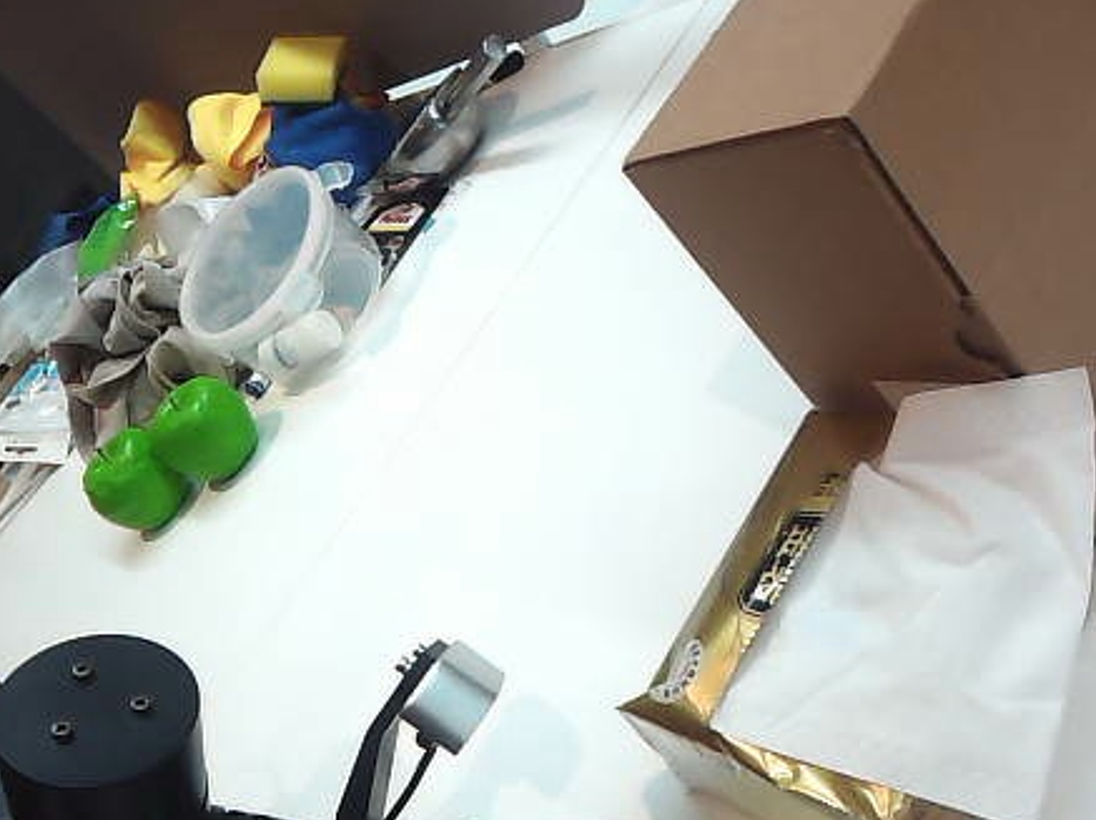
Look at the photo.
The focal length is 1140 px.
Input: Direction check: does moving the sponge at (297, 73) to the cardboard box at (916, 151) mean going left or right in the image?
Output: right
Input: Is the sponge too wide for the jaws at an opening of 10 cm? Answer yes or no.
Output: no
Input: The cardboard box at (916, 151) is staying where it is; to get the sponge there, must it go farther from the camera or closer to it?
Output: closer
